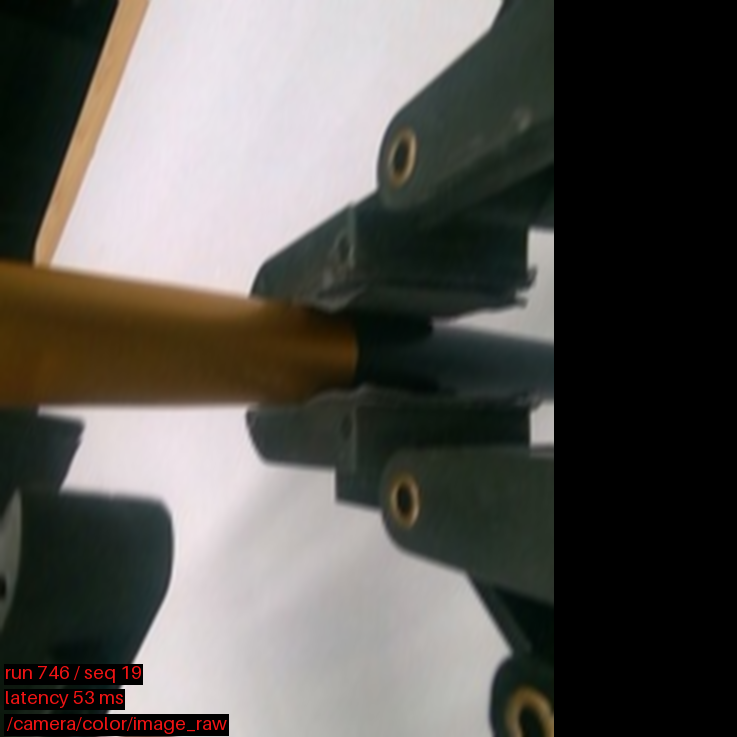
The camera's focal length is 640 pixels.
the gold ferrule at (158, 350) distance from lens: 7.1 centimetres
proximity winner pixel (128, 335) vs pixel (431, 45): pixel (128, 335)
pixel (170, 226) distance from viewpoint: 36.4 centimetres
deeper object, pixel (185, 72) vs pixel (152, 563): pixel (185, 72)
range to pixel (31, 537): 7.2 centimetres
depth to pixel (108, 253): 43.2 centimetres
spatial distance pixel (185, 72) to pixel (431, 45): 17.8 centimetres
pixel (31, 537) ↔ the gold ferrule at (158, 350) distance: 2.6 centimetres
